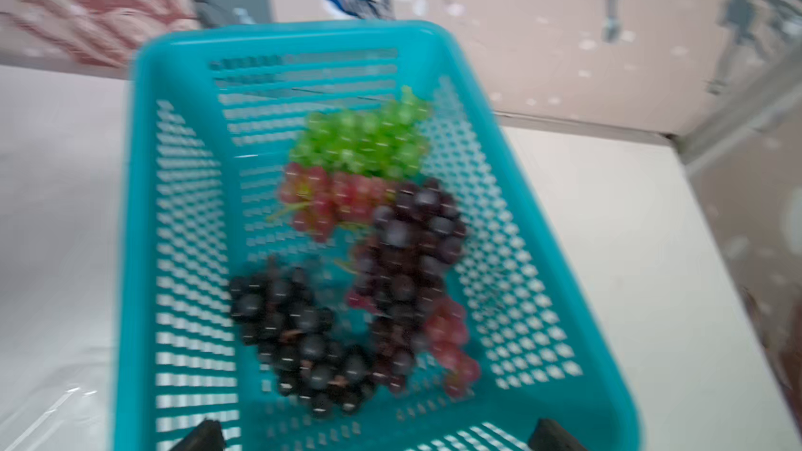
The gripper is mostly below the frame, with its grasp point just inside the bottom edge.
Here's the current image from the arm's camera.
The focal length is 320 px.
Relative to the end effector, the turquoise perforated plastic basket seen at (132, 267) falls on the left.
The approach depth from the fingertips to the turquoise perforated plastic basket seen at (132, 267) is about 9.2cm.
